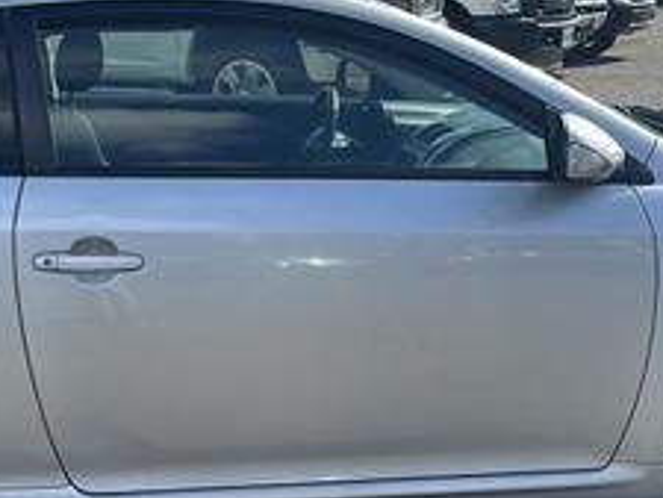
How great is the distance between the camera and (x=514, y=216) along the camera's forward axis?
121 inches

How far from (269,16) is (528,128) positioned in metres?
0.71

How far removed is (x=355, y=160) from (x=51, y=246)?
795 millimetres

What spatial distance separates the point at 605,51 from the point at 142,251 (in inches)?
659

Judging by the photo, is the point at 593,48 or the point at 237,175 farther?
the point at 593,48

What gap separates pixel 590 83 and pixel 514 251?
12.2 m

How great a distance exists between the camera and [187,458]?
9.87 ft

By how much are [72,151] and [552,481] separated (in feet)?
4.86

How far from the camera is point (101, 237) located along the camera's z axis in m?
2.80

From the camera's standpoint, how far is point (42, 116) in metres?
2.90

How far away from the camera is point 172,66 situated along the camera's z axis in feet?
10.3

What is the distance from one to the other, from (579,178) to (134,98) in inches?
43.7

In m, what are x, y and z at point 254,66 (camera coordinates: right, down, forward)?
(-0.20, -0.47, 3.14)

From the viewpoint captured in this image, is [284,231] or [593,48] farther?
[593,48]

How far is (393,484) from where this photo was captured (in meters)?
3.14

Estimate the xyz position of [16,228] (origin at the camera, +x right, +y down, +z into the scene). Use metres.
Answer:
(-0.73, -0.05, 2.77)

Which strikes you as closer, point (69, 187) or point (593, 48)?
point (69, 187)

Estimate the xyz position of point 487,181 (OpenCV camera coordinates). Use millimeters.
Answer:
(377, -166, 3104)

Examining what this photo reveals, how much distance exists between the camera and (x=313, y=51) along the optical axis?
317 cm

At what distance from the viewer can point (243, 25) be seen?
10.3 ft

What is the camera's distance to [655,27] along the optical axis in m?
23.3
